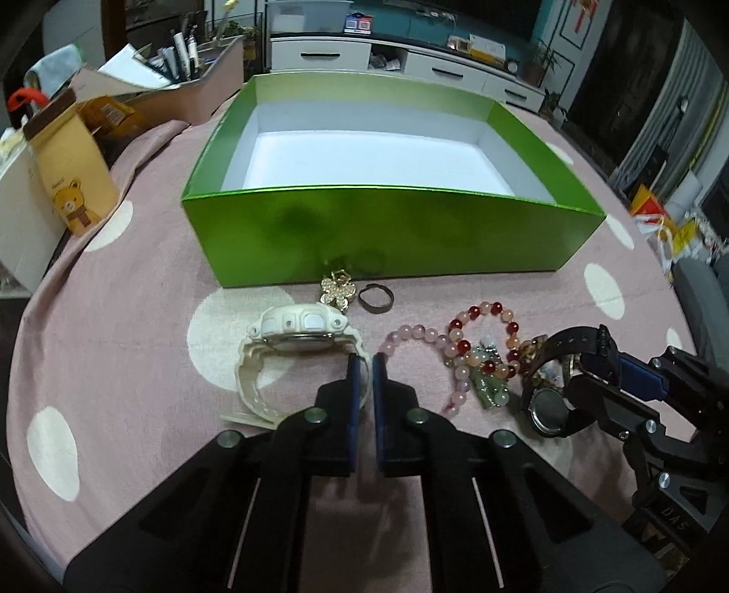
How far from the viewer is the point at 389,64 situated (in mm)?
1377

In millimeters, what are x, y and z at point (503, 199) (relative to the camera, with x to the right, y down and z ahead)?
(72, -47, 128)

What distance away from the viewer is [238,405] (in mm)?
126

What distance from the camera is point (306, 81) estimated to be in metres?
0.218

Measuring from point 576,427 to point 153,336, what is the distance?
255mm

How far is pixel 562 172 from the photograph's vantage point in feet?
0.610

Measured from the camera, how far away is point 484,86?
1.461 meters

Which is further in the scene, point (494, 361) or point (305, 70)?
point (305, 70)

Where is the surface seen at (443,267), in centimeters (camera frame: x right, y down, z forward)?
(5.2, -1.4, 17.8)

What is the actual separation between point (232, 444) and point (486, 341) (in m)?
0.149

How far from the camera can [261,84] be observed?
0.208 m

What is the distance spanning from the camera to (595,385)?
0.087 metres

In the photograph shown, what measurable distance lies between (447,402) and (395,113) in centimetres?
28.4

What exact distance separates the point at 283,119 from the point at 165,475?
32.1 centimetres

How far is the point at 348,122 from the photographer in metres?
0.268

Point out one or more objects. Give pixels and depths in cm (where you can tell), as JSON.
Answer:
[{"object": "gold flower brooch", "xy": [335, 290], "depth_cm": 15.7}, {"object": "black watch", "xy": [554, 402], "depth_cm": 13.1}, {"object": "pink bead bracelet", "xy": [425, 335]}, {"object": "dark ring", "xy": [376, 298]}, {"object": "pink dotted cloth", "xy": [137, 329], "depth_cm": 13.5}, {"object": "white watch", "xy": [292, 347], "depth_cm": 13.4}]

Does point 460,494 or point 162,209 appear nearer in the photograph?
point 460,494

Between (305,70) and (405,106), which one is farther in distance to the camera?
(305,70)
